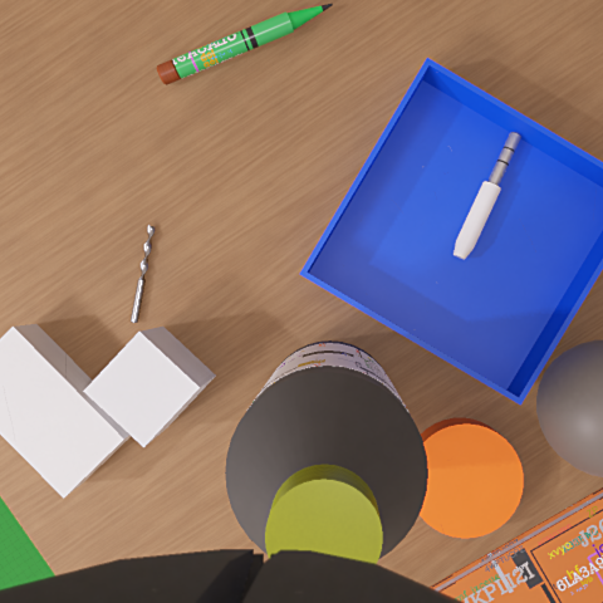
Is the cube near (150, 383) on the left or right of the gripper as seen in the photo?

Left

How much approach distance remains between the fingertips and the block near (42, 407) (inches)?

Around 8.0 inches

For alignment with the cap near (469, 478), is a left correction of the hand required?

No

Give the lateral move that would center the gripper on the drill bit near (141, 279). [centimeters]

9.2 centimeters to the left

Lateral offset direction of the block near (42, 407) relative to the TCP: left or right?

Left

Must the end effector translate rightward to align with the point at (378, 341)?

Yes

